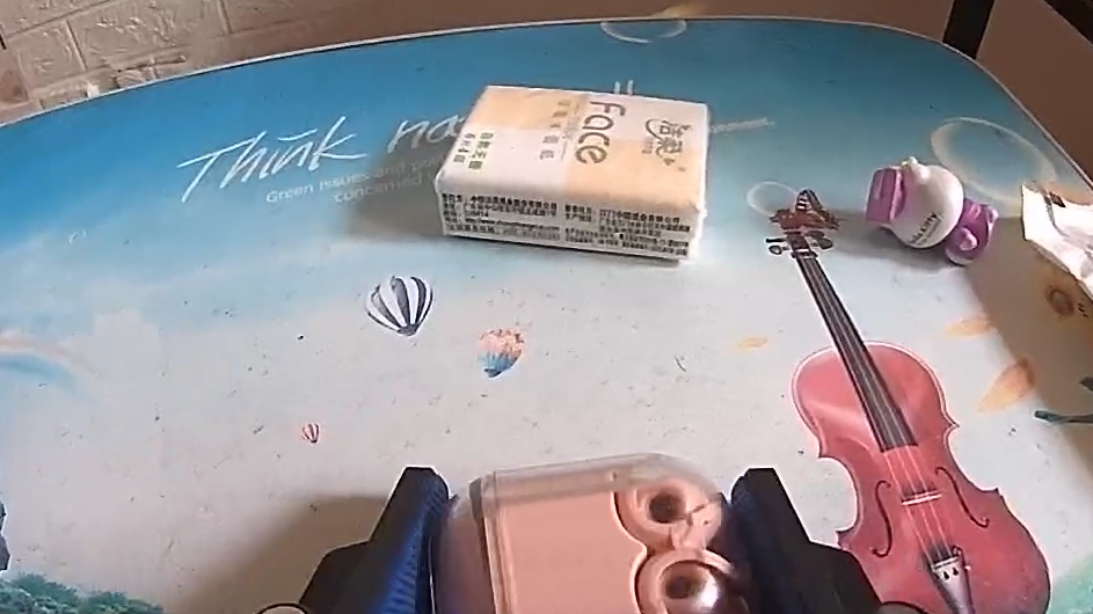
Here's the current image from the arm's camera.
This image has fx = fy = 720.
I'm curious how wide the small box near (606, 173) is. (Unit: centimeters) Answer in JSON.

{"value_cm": 6.1}

